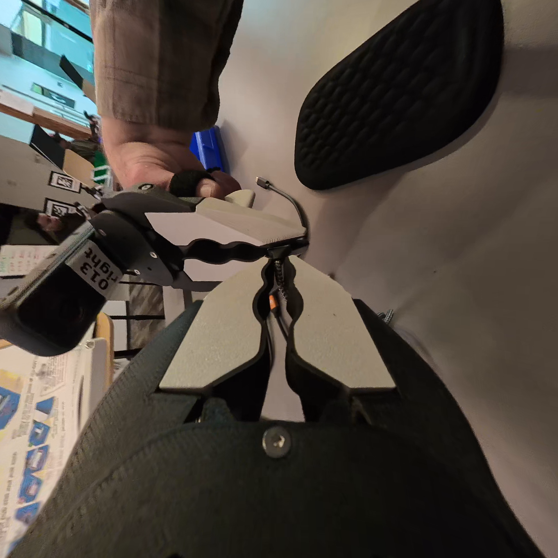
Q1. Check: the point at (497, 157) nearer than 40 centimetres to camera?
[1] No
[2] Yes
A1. 2

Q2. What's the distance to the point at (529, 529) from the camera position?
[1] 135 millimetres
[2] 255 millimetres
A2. 1

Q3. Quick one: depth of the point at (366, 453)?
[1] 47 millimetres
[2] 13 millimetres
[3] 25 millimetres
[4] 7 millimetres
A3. 1

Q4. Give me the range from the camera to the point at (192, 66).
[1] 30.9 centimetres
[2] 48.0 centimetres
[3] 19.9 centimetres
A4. 3

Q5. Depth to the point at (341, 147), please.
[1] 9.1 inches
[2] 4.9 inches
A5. 1

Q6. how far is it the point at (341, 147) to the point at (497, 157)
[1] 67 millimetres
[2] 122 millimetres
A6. 2

